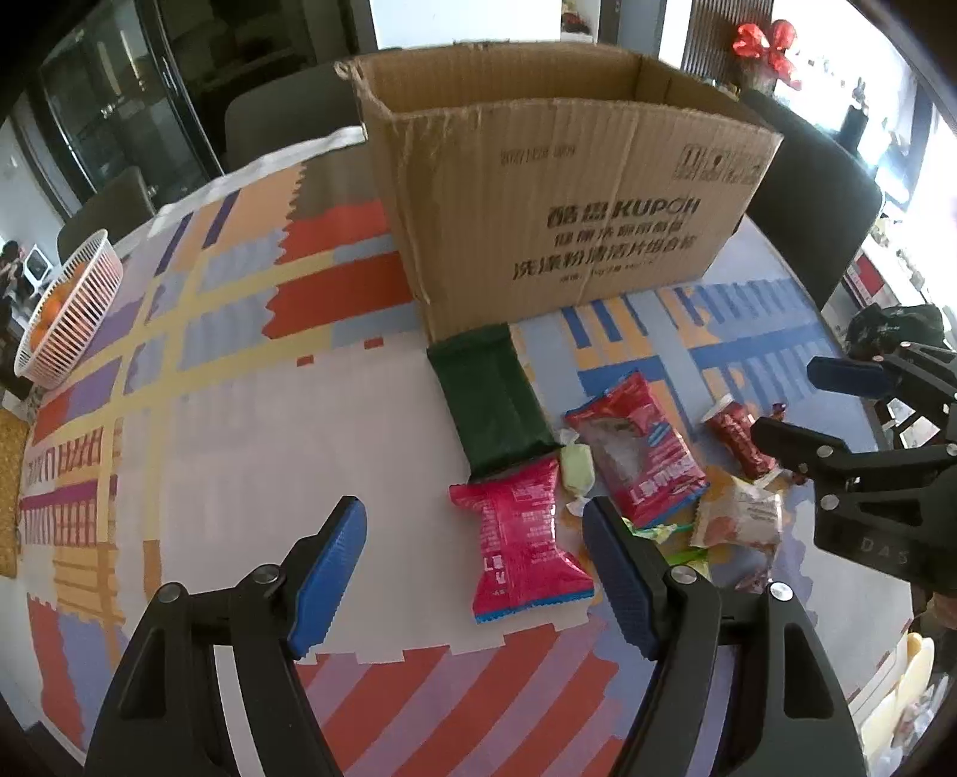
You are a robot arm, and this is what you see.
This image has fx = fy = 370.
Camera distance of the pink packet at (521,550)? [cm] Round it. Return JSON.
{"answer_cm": 15}

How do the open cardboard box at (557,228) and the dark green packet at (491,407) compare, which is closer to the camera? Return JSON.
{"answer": "open cardboard box"}

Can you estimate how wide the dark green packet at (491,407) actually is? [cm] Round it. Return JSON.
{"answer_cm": 5}

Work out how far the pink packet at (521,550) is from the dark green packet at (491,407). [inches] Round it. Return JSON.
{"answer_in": 3}

